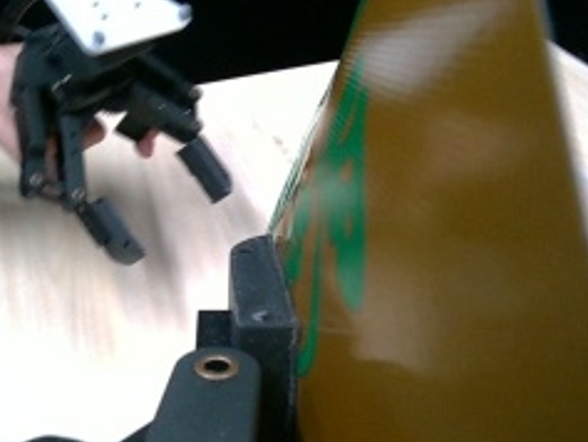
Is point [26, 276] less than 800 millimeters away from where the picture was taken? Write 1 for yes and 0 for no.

1

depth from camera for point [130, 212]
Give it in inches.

about 15.5 inches

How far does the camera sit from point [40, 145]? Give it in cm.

about 27.0 centimeters

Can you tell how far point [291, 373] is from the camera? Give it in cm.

about 8.5 centimeters

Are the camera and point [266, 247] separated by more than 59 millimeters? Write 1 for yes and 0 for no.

1

